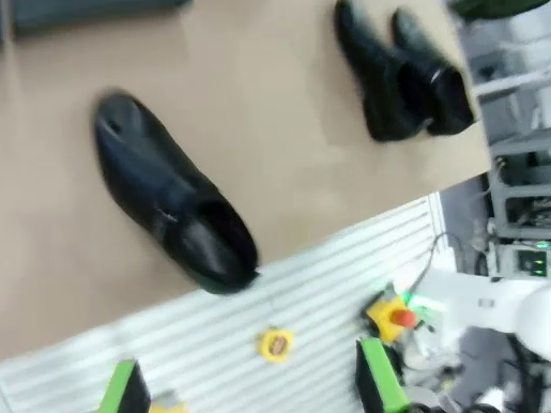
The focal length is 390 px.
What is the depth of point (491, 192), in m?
2.133
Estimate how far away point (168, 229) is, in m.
0.382
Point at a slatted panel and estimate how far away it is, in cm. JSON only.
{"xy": [222, 361], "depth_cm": 65.2}
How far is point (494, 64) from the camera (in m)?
1.950
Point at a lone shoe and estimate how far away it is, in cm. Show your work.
Position in the image: (173, 211)
Opposite edges: (137, 223), (198, 170)
Size in the image = sqrt((198 - 137)**2 + (223 - 170)**2) = 81 px
Physical size ~ 8.5 cm
Distance = focal length * physical size / size in the image = 390 * 8.5 / 81 = 40.9 cm
